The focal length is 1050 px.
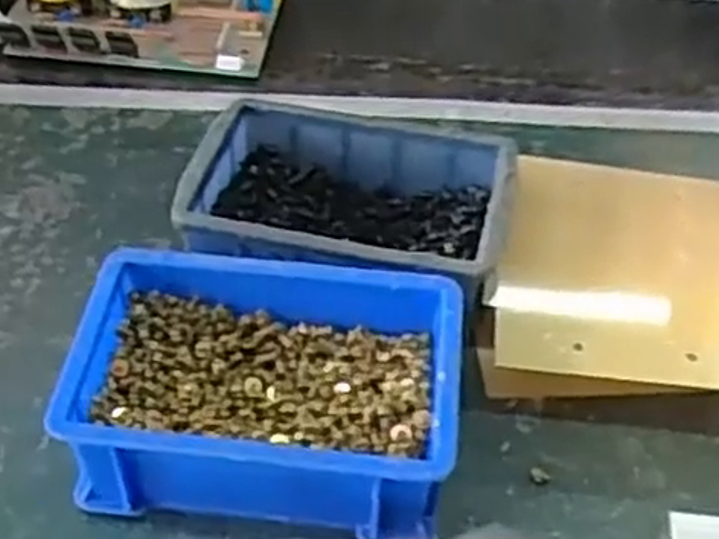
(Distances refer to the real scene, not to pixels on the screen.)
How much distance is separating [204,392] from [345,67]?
277mm

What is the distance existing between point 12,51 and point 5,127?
0.226ft

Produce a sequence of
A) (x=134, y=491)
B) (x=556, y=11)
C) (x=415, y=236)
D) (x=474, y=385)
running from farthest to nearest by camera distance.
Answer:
(x=556, y=11) → (x=415, y=236) → (x=474, y=385) → (x=134, y=491)

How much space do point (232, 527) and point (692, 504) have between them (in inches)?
7.13

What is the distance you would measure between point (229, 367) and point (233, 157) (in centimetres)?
13.0

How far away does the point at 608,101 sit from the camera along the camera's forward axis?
0.61 meters

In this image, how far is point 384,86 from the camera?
62.5 cm

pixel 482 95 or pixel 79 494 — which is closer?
pixel 79 494

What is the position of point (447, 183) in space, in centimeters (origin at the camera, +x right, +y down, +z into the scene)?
(4.3, -4.2, 51.5)

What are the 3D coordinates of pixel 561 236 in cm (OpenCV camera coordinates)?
(9.3, -1.5, 48.7)

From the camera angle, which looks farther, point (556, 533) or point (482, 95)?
point (482, 95)

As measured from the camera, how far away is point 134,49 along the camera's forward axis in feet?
2.04

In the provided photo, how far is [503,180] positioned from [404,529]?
0.545 feet

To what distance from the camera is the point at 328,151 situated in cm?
52.1

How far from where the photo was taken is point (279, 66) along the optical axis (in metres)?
0.64

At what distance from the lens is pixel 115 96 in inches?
24.18

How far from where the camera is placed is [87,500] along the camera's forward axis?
406 mm

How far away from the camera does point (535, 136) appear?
0.59 metres

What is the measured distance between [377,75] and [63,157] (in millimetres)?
191

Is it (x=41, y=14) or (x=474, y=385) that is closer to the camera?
(x=474, y=385)

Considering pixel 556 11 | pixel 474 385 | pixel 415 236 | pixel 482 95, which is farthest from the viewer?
pixel 556 11

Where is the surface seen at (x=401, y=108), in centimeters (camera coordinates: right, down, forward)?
(2.4, -9.1, 59.8)

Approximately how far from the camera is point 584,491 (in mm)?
422
